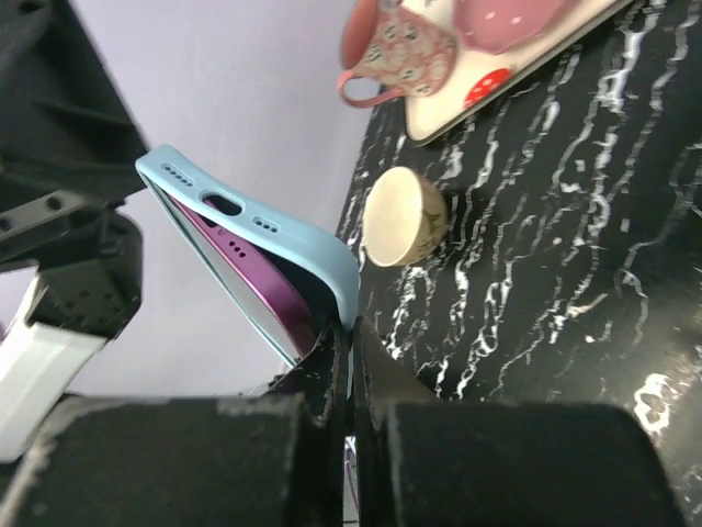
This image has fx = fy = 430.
Give me the depth of the spot at (440, 33).
[1] 967 millimetres
[2] 505 millimetres
[3] 1850 millimetres
[4] 3542 millimetres
[2] 505 millimetres

the depth at the spot at (593, 369)?
[1] 212 millimetres
[2] 345 millimetres
[2] 345 millimetres

At what distance from the camera does the spot at (615, 75) appear?
[1] 529 millimetres
[2] 353 millimetres
[2] 353 millimetres

